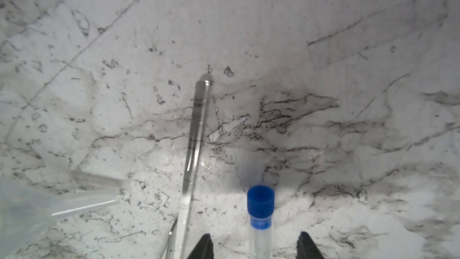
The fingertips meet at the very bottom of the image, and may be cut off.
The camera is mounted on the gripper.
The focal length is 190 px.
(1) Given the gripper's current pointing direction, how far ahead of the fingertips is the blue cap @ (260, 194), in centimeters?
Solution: around 2.1 cm
